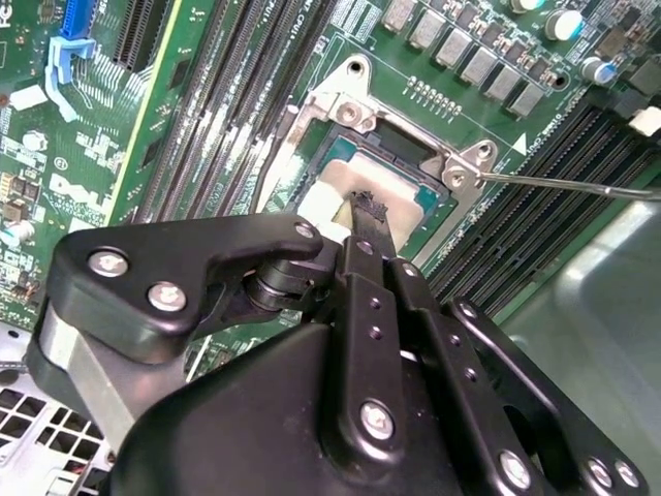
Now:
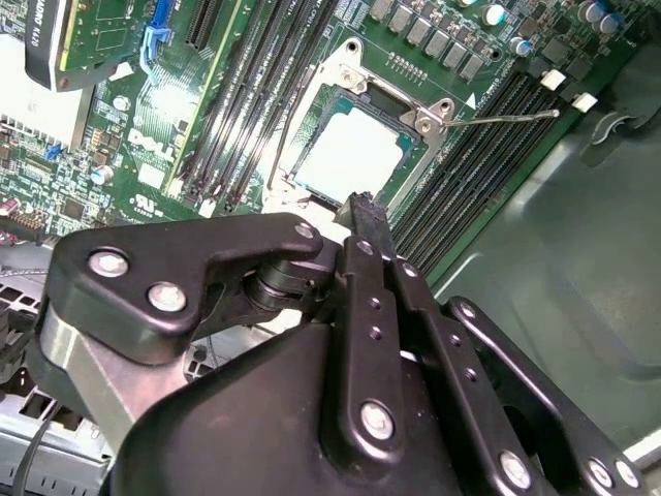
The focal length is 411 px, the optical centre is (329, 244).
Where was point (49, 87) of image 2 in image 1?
out of view
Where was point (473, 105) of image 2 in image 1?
[523, 150]
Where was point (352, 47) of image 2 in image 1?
[356, 68]
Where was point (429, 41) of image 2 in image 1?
[467, 62]
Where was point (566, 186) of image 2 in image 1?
[652, 265]
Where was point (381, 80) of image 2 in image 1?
[396, 114]
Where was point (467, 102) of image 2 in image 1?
[514, 146]
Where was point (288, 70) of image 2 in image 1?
[265, 99]
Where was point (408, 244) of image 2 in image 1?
hidden
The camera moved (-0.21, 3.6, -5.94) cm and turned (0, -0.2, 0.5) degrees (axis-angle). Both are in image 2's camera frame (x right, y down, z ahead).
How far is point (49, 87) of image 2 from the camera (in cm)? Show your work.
Match in image 1: out of view, so can't triangulate
Depth ≈ 14.7 cm
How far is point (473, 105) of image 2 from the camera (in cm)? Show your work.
Match in image 1: (523, 150)
Lens distortion: small
Corrected for the turn = (523, 150) rotated by (0, 0.2, -0.5) degrees = (524, 148)
Shift in x = 524 − 473 = 51 px
Pixels from centre = 524 − 329 = 195 px
Depth = (focal length × move right − pixels from centre × move ahead) ÷ shift = (411 × (-0.21) − 195 × (-5.94)) ÷ 51 = (-86.31 − (-1158.3)) ÷ 51 = 1071.99 ÷ 51 = 21.0 cm
